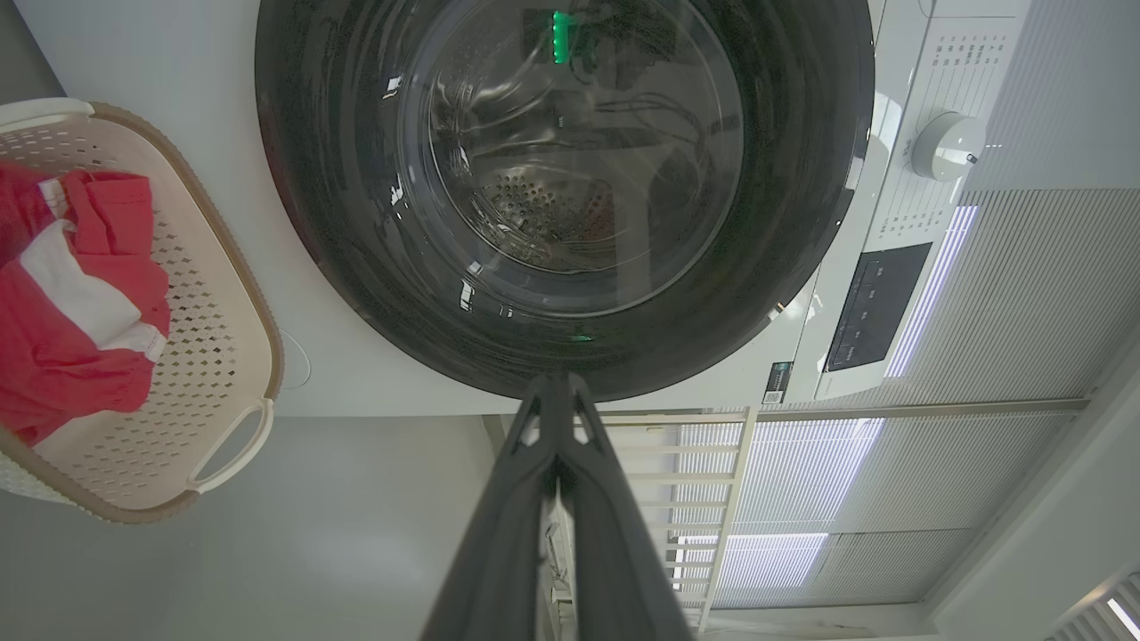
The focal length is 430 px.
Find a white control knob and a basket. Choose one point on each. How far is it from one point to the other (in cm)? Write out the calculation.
White control knob: pixel (951, 139), depth ≈ 33.5 cm
Basket: pixel (117, 466), depth ≈ 32.9 cm
Offset across the image ≈ 72.5 cm
Depth offset = 33.5 - 32.9 = 0.6 cm
Total distance = √(offset across the image² + depth offset²) = √(72.5² + 0.6²) = 72.5 cm
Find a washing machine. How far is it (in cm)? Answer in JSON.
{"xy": [615, 190], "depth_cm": 39.8}
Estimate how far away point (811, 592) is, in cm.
195.7
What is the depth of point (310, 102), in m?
0.317
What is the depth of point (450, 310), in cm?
41.9
